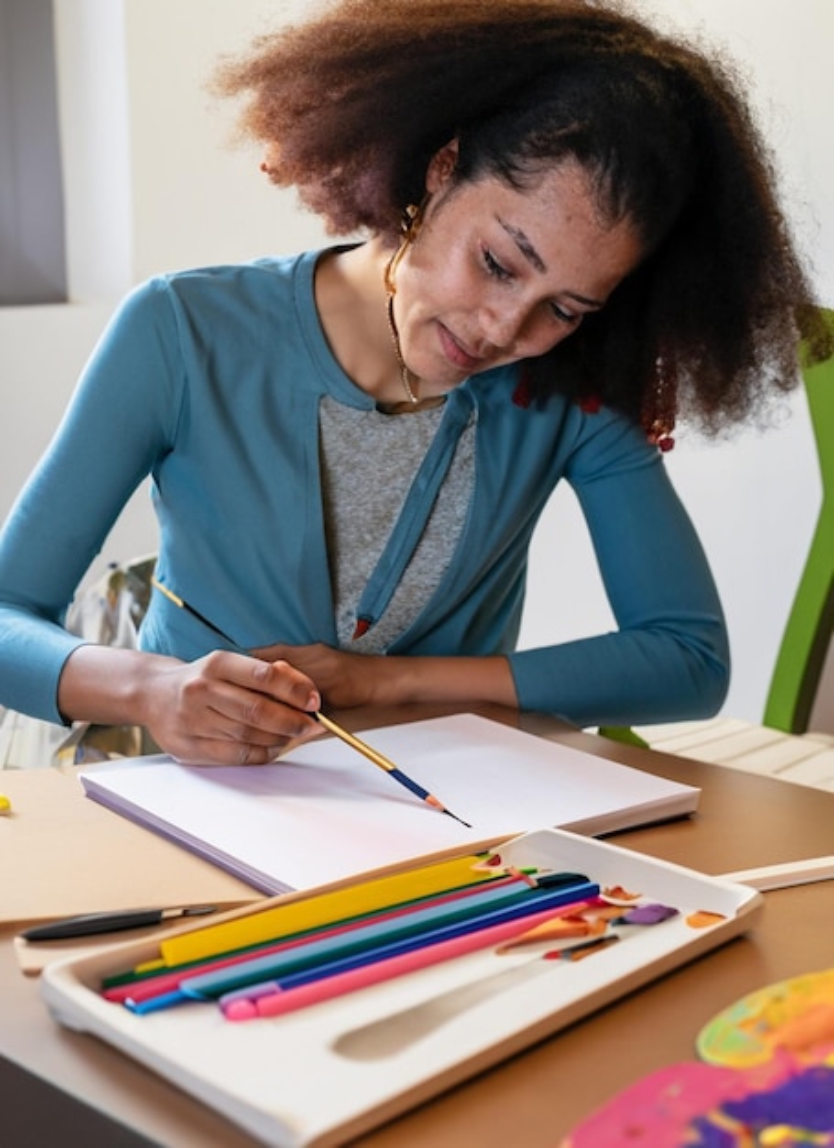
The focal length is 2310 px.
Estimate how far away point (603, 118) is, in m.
1.349
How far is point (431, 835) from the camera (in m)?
1.109
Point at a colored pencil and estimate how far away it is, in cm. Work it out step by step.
Location: (371, 972)
Opposite edges: (224, 1013), (580, 903)
Apparent size = √((580 - 224)² + (1013 - 903)²) = 373 px
Actual size ≈ 14.7 cm
Depth = focal length × actual size / apparent size = 2310 × 14.7 / 373 = 91.0 cm
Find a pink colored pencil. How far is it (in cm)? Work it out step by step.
Location: (275, 947)
Opposite edges: (107, 998), (521, 881)
Apparent size = √((521 - 107)² + (998 - 881)²) = 430 px
Actual size ≈ 16.8 cm
Depth = focal length × actual size / apparent size = 2310 × 16.8 / 430 = 90.3 cm
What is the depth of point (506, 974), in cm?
93.7
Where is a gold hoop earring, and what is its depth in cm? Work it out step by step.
Location: (404, 242)
Opposite edges: (387, 292), (424, 200)
Apparent size = √((424 - 387)² + (292 - 200)²) = 99 px
Actual size ≈ 6.1 cm
Depth = focal length × actual size / apparent size = 2310 × 6.1 / 99 = 142.3 cm
